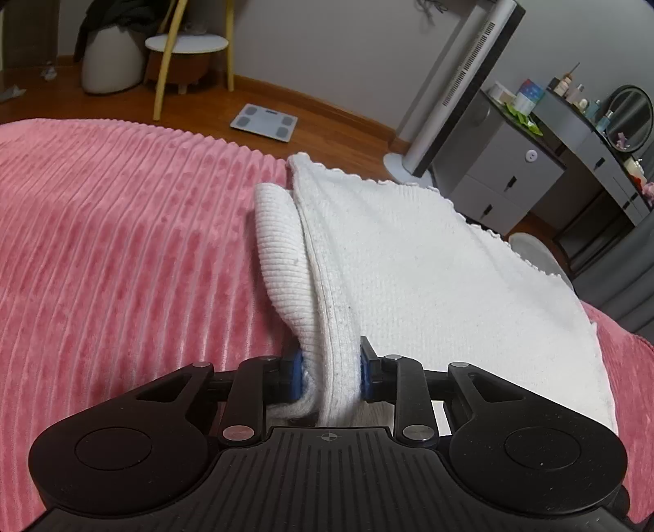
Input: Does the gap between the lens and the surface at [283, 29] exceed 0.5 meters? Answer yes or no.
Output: yes
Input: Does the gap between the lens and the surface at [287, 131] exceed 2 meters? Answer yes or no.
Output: no
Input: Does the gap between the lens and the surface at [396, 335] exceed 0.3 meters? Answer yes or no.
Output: no
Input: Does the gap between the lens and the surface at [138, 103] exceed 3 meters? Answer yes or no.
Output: no
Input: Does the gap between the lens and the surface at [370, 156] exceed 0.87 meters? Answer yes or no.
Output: yes
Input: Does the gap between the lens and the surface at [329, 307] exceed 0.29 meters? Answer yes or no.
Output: no
